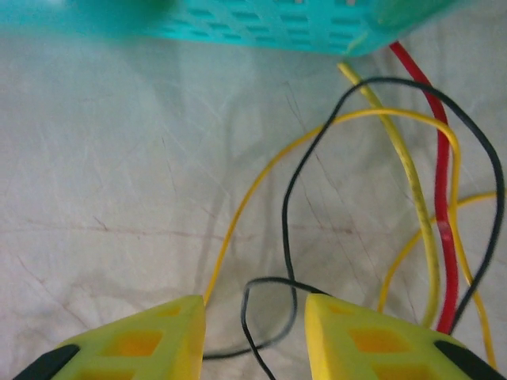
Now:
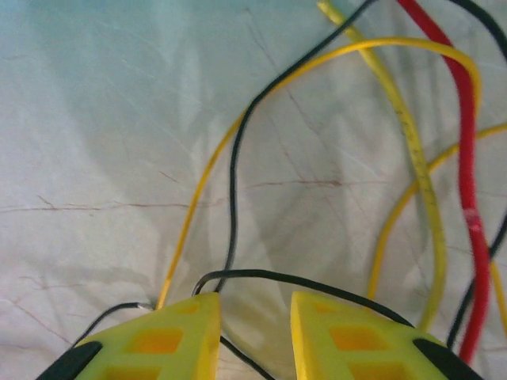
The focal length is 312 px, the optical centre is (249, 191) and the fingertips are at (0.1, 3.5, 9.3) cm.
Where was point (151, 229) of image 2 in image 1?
[190, 254]
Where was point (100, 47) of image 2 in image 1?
[160, 100]
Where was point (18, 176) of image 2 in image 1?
[78, 199]
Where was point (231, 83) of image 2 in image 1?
[268, 140]
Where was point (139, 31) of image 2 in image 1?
[195, 90]
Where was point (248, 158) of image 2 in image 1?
[276, 203]
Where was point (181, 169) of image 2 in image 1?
[220, 207]
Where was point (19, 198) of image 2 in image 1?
[77, 217]
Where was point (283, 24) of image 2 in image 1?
[314, 97]
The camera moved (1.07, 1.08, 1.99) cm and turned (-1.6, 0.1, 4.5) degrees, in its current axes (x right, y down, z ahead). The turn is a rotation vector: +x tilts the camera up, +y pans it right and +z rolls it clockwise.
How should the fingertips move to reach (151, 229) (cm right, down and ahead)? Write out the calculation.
Same point in image 1: (190, 254)
Lens distortion: small
Corrected for the turn = (190, 254) rotated by (1.6, -0.1, -4.5) degrees = (195, 249)
Shift in x = 195 − 151 = 44 px
Pixels from centre = 195 − 249 = -54 px
Depth = (focal length × move right − pixels from centre × move ahead) ÷ shift = (312 × 1.07 − (-54) × 1.99) ÷ 44 = (333.84 − (-107.46)) ÷ 44 = 441.3 ÷ 44 = 10.0 cm
Right of the camera = (x − centre x) × depth ÷ focal length = (151 − 249) × 10.0 ÷ 312 = -3.1 cm
Down from the camera = (y − centre y) × depth ÷ focal length = (229 − 191) × 10.0 ÷ 312 = 1.2 cm
From the fingertips = (right, down, depth) − fingertips = (-3.1, 1.2, 10.0) − (0.1, 3.5, 9.3) = (-3.2, -2.3, 0.7) cm
Between the fingers? no
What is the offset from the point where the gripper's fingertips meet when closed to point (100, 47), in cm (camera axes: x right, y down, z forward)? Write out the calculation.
Same point in image 1: (160, 100)
Lens distortion: small
Corrected for the turn = (160, 100) rotated by (1.6, -0.1, -4.5) degrees = (151, 98)
Shift in x = 151 − 100 = 51 px
Pixels from centre = 151 − 249 = -98 px
Depth = (focal length × move right − pixels from centre × move ahead) ÷ shift = (312 × 1.07 − (-98) × 1.99) ÷ 51 = (333.84 − (-195.02)) ÷ 51 = 528.86 ÷ 51 = 10.4 cm
Right of the camera = (x − centre x) × depth ÷ focal length = (100 − 249) × 10.4 ÷ 312 = -5.0 cm
Down from the camera = (y − centre y) × depth ÷ focal length = (47 − 191) × 10.4 ÷ 312 = -4.8 cm
From the fingertips = (right, down, depth) − fingertips = (-5.0, -4.8, 10.4) − (0.1, 3.5, 9.3) = (-5.1, -8.3, 1.1) cm
Between the fingers? no
